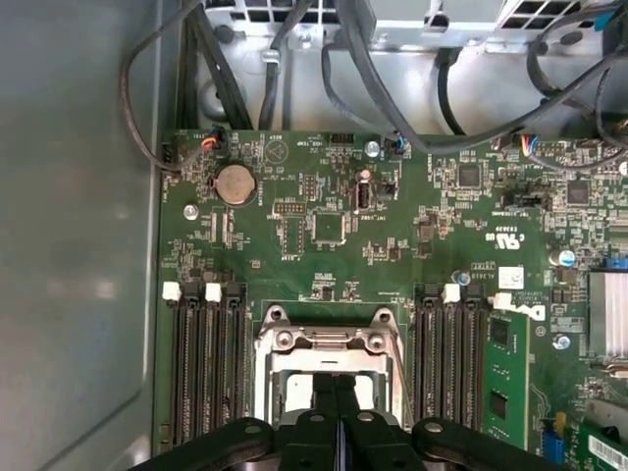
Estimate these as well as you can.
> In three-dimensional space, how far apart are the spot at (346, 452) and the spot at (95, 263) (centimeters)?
11.4 centimeters
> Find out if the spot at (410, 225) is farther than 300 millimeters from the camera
No
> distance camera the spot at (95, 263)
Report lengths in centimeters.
15.0 centimeters
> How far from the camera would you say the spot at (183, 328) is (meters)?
0.197 meters
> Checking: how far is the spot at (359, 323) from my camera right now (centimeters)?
20.1 centimeters
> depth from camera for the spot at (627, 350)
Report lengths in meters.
0.190 meters
